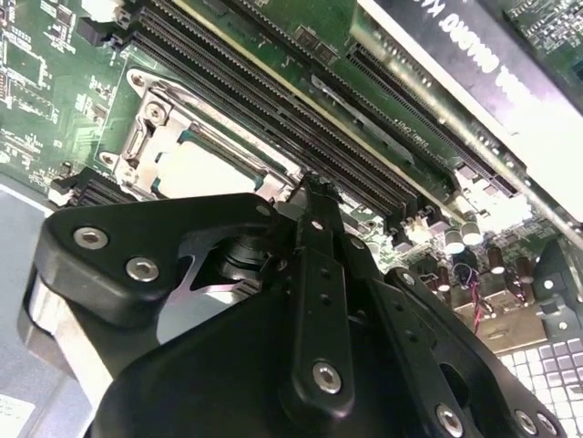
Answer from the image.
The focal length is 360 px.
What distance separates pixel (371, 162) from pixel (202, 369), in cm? Around 11.6cm
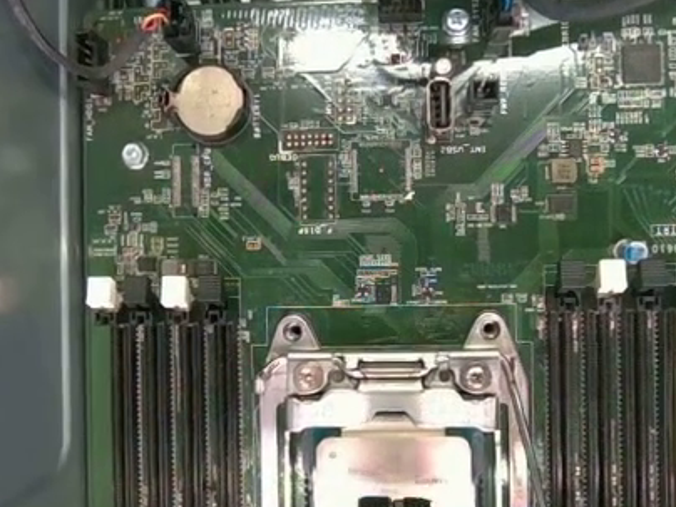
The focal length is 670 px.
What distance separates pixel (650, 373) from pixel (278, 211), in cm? Around 11.3cm
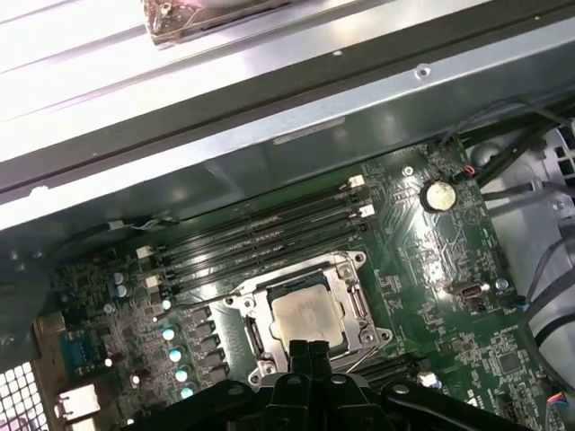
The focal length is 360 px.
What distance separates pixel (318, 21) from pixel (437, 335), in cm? Around 25.3cm
